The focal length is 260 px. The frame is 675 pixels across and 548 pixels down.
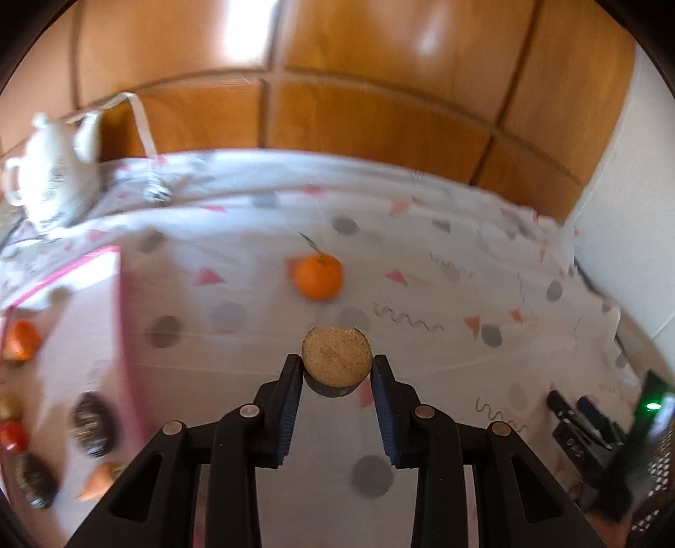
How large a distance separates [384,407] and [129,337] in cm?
19.0

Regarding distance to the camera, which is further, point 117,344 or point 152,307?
point 152,307

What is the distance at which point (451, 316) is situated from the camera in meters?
0.24

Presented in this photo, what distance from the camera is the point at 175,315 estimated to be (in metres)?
0.18

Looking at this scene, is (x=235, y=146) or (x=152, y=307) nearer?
(x=152, y=307)

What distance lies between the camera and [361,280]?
247 millimetres

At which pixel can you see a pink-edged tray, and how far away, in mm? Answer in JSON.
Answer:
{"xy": [120, 304], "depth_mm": 156}

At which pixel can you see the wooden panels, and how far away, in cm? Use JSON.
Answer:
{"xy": [359, 127], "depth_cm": 33.4}

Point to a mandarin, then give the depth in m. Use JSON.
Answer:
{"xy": [317, 277], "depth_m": 0.205}

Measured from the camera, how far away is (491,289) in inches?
11.19

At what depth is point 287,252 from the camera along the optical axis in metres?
0.25

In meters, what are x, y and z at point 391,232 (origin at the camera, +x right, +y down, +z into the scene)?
(0.068, -0.072, 0.300)

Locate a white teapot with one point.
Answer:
(49,181)

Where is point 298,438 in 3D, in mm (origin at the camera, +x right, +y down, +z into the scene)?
(-23, 92, 146)

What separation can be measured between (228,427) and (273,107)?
0.39m

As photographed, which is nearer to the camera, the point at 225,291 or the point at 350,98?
the point at 225,291

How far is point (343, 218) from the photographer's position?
29.1cm

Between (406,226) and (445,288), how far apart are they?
94 mm

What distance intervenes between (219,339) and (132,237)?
17.1 centimetres

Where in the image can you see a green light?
[652, 407]

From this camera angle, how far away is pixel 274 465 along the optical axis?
0.06 metres

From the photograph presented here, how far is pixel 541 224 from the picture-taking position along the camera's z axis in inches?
15.44
